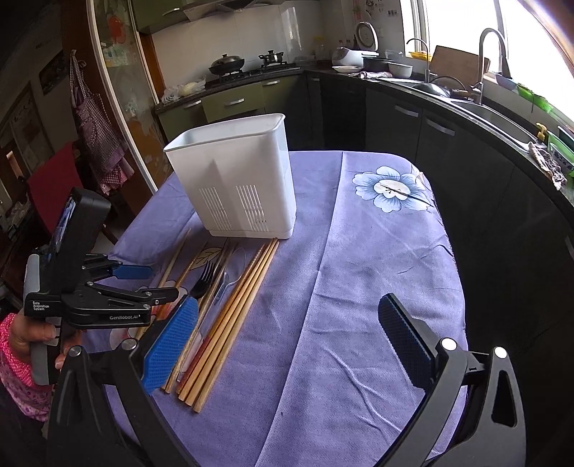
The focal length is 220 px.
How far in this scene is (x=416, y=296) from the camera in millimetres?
215

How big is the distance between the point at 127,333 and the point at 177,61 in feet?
7.693

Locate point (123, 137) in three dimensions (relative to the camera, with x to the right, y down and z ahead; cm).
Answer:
(-94.9, -58.7, 94.1)

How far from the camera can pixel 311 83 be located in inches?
56.68

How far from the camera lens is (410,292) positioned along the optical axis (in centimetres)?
22.0

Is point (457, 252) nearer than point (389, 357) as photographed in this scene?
No

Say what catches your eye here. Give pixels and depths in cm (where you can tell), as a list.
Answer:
- white slotted utensil holder (237, 180): 23.7 cm
- wok (226, 65): 138.1 cm
- purple floral cloth (359, 269): 25.4 cm
- sink (495, 119)
- red chair (54, 180)
- black plastic fork (203, 278): 27.7 cm

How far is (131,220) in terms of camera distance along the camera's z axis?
1.713 metres

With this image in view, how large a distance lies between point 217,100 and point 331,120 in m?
0.860

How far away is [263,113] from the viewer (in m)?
1.635

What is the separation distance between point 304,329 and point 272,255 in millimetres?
109

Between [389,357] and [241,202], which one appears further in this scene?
[241,202]

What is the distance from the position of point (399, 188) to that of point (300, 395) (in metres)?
0.347

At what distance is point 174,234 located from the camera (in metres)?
0.354

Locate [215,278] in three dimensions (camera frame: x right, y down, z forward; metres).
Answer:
(-0.092, 0.054, 0.277)

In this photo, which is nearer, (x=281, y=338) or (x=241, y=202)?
(x=281, y=338)

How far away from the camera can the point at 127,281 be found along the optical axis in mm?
297

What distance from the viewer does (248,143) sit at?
0.648ft
